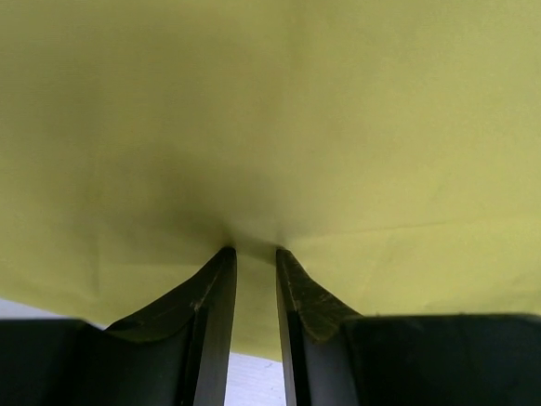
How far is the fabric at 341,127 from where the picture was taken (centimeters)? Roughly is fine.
about 12cm
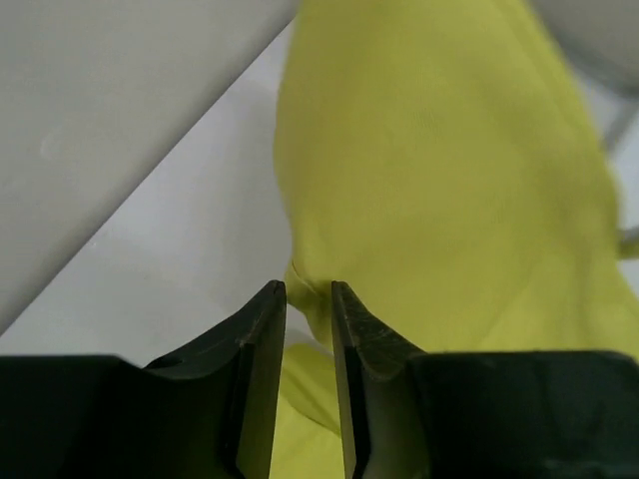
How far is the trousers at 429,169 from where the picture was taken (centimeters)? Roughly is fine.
about 27cm
